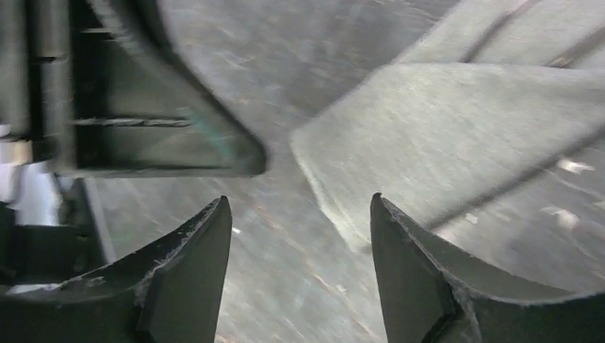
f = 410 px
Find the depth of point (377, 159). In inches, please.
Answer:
The camera is 8.7in from point (377, 159).
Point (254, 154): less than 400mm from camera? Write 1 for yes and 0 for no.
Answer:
1
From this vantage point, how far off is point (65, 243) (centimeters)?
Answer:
About 43.5cm.
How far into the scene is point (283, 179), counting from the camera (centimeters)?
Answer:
Roughly 29.9cm from the viewpoint.
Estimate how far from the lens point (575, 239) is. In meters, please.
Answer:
Roughly 0.183m.
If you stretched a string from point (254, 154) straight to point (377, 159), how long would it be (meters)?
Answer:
Around 0.074m, point to point.
